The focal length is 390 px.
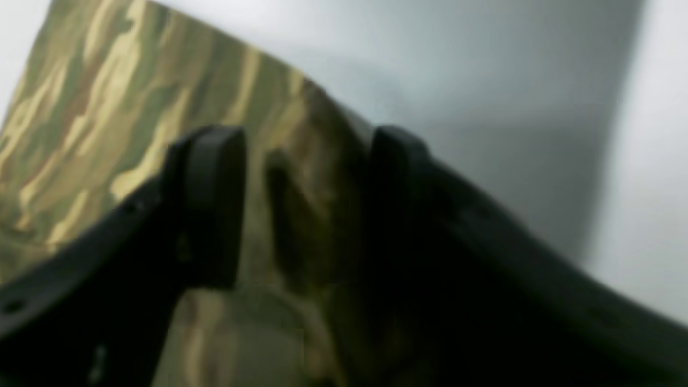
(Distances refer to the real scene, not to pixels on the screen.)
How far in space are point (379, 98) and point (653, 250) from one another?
76mm

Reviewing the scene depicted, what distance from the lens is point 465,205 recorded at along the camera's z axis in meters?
0.080

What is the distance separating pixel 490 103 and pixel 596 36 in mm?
28

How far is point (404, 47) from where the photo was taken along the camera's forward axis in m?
0.123

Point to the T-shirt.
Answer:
[134, 91]

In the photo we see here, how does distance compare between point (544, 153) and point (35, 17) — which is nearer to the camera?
point (544, 153)

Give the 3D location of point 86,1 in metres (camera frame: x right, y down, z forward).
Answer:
(-0.155, -0.116, 0.212)

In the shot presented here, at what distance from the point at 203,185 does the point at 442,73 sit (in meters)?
0.077

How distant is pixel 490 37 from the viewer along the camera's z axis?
0.112 metres

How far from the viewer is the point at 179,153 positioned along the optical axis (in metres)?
0.083

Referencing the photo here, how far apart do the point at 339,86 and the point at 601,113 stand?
7.2 centimetres

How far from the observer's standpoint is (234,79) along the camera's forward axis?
0.465 feet

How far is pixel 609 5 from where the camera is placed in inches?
3.97

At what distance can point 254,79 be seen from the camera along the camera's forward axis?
0.139m

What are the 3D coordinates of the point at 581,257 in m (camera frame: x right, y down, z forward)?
(0.053, 0.014, 0.094)

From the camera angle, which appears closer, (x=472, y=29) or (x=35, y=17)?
(x=472, y=29)

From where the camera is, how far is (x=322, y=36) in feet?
0.449

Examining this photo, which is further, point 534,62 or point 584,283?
point 534,62
